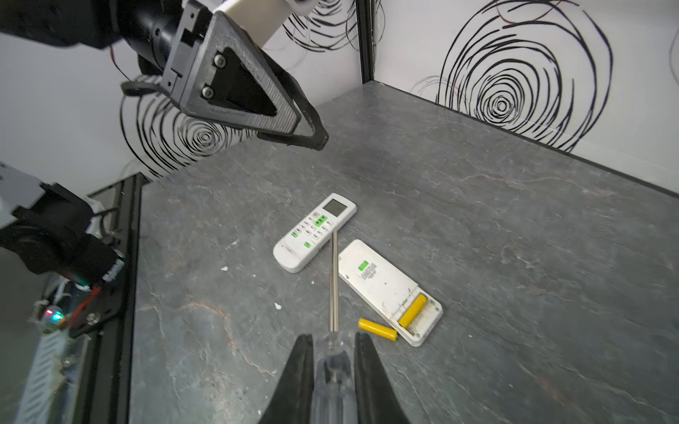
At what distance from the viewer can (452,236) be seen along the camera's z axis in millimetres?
339

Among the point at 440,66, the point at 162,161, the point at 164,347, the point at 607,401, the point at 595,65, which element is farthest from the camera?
the point at 162,161

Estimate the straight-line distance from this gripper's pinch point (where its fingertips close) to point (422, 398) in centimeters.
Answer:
20.0

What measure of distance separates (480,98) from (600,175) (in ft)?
0.863

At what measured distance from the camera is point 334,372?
0.073 metres

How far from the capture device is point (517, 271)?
29.0cm

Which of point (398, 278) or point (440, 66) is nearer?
point (398, 278)

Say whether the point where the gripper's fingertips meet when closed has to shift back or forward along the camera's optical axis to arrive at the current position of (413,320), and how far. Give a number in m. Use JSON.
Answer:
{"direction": "forward", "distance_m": 0.167}

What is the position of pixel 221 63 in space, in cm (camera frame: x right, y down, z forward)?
(-7.5, -9.4, 16.0)

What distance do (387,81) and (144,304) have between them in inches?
31.59

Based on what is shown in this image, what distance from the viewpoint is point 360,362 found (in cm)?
7.0

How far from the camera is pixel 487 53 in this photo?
0.485m

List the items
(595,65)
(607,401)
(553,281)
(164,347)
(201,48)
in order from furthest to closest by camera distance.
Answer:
(595,65), (164,347), (553,281), (607,401), (201,48)

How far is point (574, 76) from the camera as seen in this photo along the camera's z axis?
1.274 ft

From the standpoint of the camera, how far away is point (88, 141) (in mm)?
546

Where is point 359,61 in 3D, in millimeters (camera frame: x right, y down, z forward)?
(88, -453, 770)

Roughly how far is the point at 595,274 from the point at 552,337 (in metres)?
0.099

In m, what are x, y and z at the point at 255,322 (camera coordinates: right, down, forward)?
(-0.100, 0.136, 0.308)

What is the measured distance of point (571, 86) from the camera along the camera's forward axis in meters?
0.396

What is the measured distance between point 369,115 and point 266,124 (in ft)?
1.634

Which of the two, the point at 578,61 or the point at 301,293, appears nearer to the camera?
the point at 301,293

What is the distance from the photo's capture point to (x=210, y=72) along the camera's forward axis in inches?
6.32

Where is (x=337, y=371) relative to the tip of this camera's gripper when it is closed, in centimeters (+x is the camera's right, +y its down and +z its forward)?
(0.3, -0.4, -2.1)

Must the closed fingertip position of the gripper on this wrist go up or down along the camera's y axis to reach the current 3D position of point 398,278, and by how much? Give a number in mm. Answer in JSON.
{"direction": "down", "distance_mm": 28}

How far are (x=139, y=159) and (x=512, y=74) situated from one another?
868 millimetres

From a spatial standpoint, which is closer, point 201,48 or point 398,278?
point 201,48

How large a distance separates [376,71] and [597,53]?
541mm
